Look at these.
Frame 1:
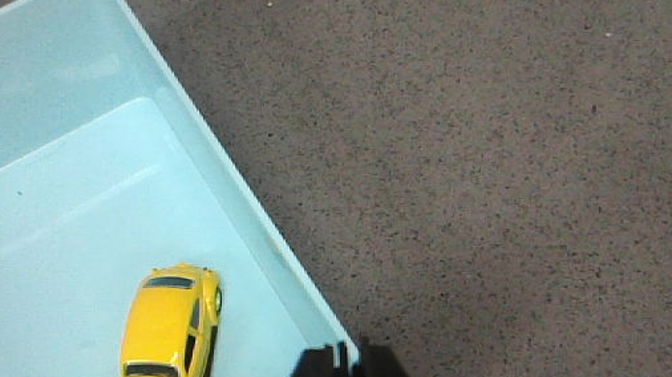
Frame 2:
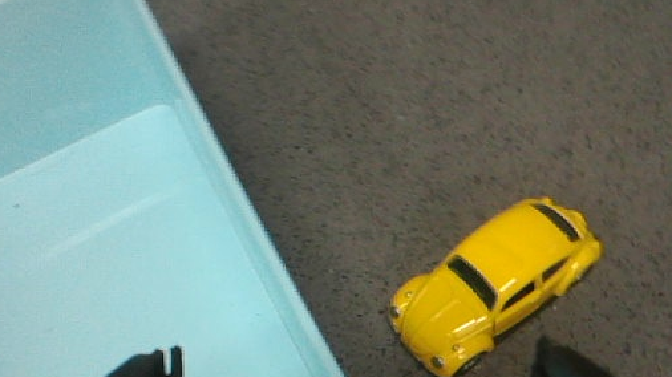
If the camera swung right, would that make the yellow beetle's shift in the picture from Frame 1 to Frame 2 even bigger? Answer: no
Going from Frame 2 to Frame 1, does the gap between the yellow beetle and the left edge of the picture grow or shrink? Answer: shrink
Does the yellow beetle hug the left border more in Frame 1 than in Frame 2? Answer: yes
